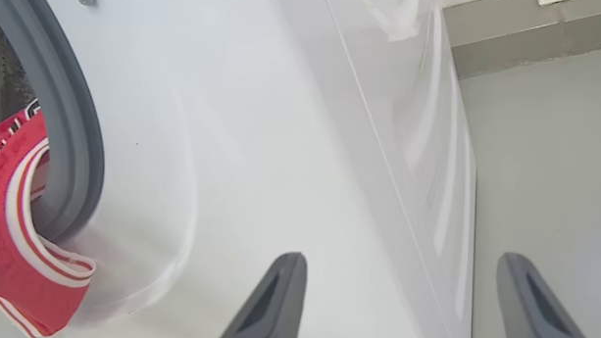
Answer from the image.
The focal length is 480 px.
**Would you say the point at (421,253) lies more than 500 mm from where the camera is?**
no

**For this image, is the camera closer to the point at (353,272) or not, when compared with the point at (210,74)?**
no

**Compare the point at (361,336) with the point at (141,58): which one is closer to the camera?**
point at (141,58)

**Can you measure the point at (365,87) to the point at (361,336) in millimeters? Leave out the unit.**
176

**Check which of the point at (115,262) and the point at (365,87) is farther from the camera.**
point at (115,262)

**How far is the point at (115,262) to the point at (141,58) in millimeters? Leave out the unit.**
189

